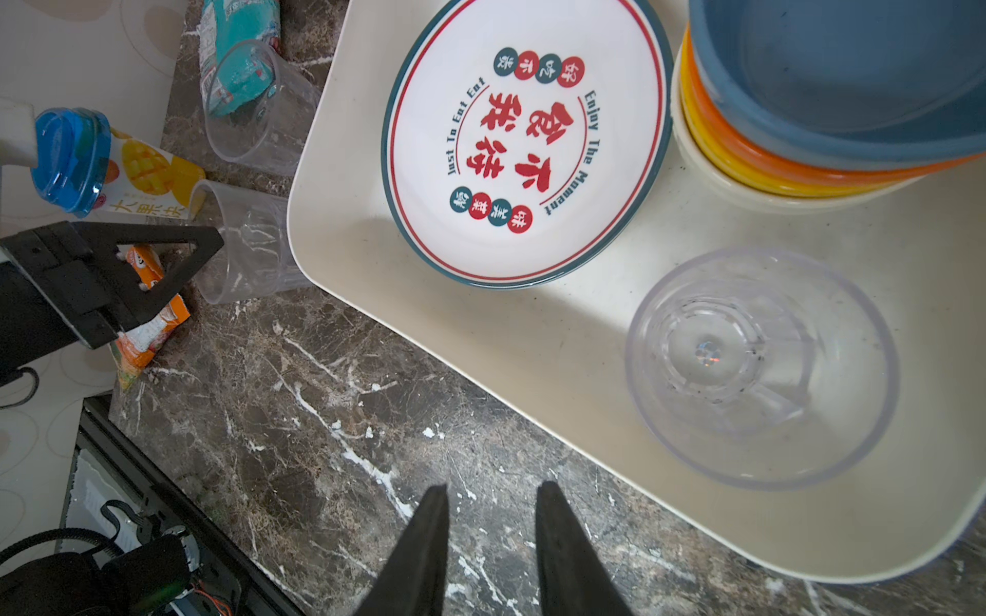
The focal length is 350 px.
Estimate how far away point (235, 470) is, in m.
0.381
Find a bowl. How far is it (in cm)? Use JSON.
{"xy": [850, 84], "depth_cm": 12.4}
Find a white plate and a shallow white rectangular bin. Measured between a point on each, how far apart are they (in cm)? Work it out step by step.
White plate: pixel (529, 120), depth ≈ 23.8 cm
Shallow white rectangular bin: pixel (535, 343), depth ≈ 25.0 cm
Offset across the image ≈ 14.5 cm
Depth offset = 25.0 - 23.8 = 1.2 cm
Total distance = √(offset across the image² + depth offset²) = √(14.5² + 1.2²) = 14.5 cm
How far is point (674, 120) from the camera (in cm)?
18.6
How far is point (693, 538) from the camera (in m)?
0.212
